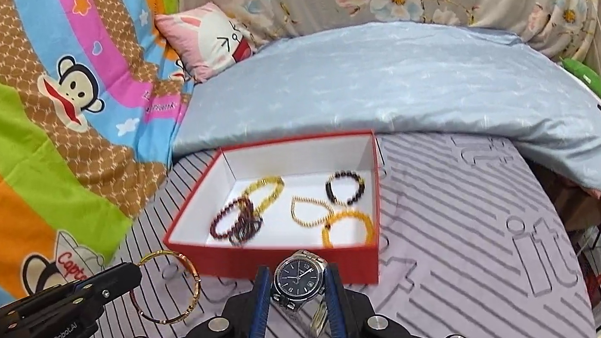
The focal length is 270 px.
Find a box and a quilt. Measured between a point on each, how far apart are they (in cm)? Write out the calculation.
Box: at (305, 162), depth ≈ 38.0 cm
Quilt: at (80, 179), depth ≈ 39.1 cm
Offset across the image ≈ 43.5 cm
Depth offset = 39.1 - 38.0 = 1.1 cm
Total distance = √(offset across the image² + depth offset²) = √(43.5² + 1.1²) = 43.5 cm
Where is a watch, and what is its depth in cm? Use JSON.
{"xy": [297, 282], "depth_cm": 12.0}
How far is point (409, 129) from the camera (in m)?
0.40
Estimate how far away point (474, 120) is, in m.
0.36
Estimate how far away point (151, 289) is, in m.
0.31
